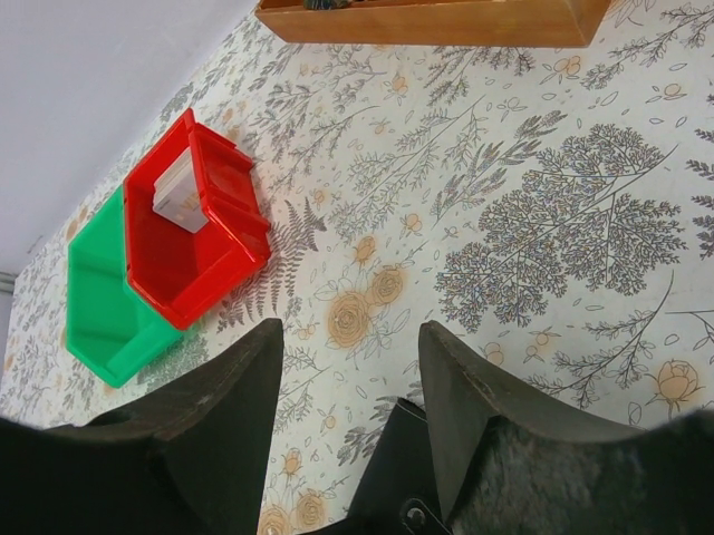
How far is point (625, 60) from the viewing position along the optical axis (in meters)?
0.293

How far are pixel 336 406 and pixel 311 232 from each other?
0.153 m

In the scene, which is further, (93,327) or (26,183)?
(26,183)

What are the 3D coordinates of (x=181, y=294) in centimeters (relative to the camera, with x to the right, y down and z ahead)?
(-16.1, 2.5, 44.1)

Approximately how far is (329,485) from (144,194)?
1.180 ft

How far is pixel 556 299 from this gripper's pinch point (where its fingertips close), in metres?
0.175

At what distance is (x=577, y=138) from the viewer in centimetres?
29.8

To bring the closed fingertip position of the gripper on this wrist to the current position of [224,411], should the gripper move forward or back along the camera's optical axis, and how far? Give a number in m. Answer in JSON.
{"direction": "back", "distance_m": 0.066}

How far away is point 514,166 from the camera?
0.320 meters

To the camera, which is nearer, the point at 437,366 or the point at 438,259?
the point at 437,366

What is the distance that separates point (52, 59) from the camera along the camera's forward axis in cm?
63.1

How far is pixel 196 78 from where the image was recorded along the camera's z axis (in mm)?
665

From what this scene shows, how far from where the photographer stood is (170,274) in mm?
478

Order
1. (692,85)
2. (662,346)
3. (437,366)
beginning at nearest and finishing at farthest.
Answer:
(437,366) → (662,346) → (692,85)

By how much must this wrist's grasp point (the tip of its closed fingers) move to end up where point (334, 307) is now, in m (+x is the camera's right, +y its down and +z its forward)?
(-0.016, 0.011, 0.235)

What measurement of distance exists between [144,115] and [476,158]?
0.588 meters

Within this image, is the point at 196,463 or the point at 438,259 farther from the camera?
the point at 438,259

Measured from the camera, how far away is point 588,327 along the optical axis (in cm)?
26.4

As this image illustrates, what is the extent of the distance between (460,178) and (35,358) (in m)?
0.739

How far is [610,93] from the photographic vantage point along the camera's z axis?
293 millimetres

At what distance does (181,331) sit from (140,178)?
0.574 ft

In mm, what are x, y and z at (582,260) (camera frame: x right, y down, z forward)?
(129, -4, 275)

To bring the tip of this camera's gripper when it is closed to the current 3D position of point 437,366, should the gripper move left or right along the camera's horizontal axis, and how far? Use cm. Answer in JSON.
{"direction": "right", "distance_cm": 2.1}

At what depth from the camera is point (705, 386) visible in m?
0.224

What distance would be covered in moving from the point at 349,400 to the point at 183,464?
294mm

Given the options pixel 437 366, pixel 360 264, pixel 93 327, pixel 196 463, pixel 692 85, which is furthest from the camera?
pixel 93 327

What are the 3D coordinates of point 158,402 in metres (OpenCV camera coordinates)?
(-0.034, 0.024, 0.083)
